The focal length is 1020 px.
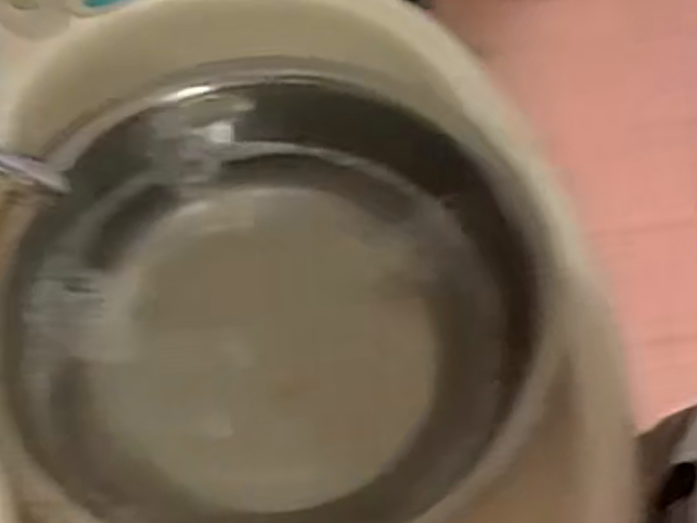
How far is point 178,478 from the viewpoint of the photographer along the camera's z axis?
0.668 meters

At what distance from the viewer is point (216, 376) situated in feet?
2.298

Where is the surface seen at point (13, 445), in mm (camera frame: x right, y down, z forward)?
(-213, 117, 644)

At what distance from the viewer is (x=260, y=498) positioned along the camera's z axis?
682mm

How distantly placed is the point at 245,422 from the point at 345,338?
0.309ft

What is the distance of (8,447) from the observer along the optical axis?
2.101 feet

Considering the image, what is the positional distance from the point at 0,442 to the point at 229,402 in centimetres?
15.0

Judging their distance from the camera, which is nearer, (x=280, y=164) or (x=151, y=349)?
(x=151, y=349)

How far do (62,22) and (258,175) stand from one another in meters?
0.205

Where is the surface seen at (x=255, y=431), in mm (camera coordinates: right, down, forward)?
(-63, 115, 688)

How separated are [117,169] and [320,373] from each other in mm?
225

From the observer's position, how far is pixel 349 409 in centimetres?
70.5

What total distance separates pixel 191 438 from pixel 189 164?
222 millimetres

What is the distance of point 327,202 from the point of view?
78.4cm

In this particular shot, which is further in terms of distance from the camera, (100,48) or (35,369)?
(100,48)

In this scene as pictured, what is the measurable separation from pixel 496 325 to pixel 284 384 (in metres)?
0.151

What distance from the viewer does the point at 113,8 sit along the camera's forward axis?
0.811 m

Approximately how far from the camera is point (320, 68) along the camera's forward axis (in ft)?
2.511

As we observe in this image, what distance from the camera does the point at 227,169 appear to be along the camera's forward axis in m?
0.793

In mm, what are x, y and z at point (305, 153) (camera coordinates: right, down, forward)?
(-34, -84, 800)

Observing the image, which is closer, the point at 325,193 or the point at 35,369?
the point at 35,369
